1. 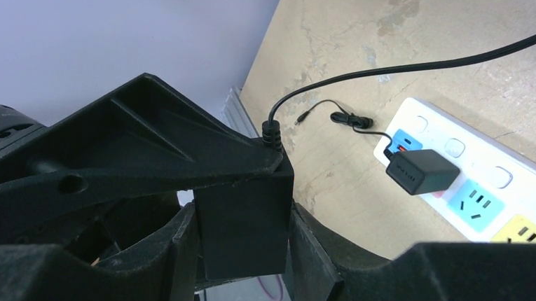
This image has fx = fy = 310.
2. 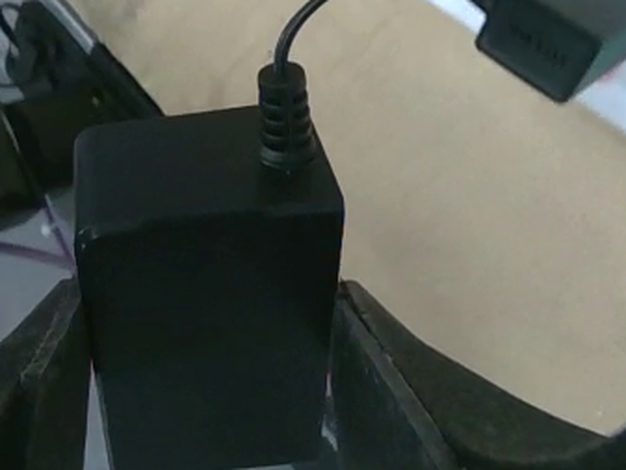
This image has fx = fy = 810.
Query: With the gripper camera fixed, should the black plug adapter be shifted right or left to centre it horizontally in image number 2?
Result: right
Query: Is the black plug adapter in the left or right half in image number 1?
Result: right
